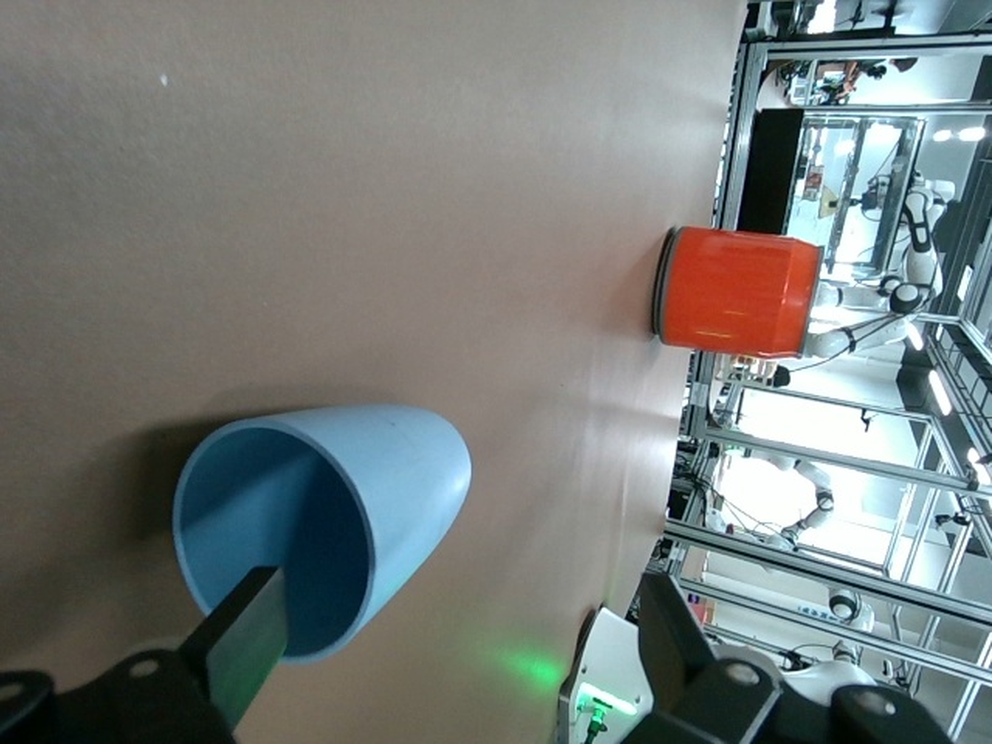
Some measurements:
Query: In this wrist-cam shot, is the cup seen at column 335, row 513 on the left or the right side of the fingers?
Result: Left
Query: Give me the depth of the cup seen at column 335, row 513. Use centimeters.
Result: 24.5 centimetres
